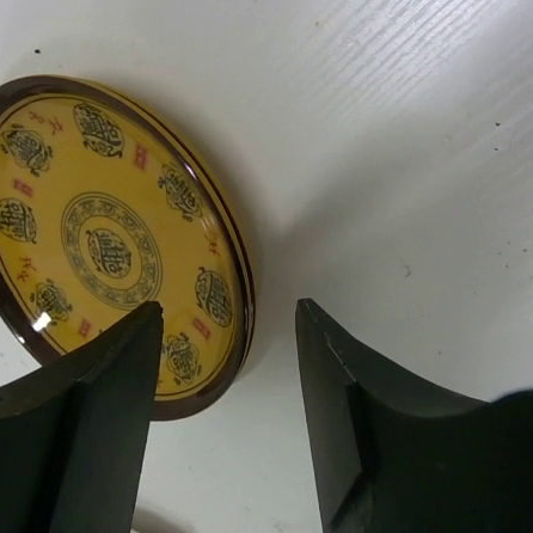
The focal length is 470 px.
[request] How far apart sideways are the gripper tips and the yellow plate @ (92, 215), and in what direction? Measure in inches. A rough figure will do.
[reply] 2 inches left.
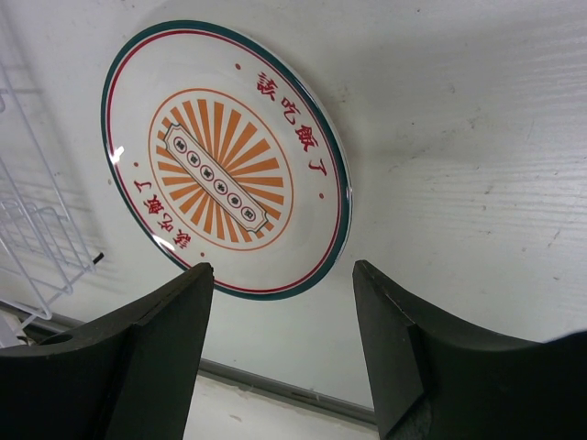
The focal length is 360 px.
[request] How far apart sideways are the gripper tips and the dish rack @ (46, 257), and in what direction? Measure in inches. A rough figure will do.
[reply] 12 inches left.
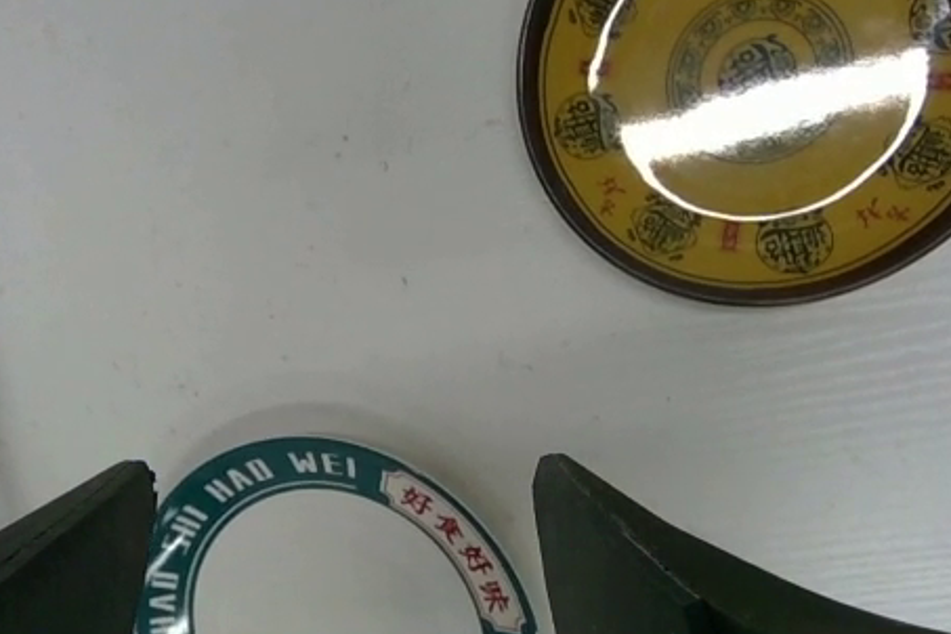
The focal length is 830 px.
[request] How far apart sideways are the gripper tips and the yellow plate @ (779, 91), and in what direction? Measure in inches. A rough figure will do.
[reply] 5 inches right.
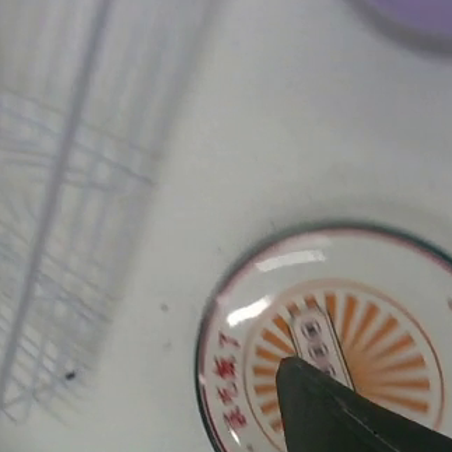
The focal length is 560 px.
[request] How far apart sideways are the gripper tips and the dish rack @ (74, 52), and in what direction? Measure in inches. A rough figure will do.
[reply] 2 inches left.
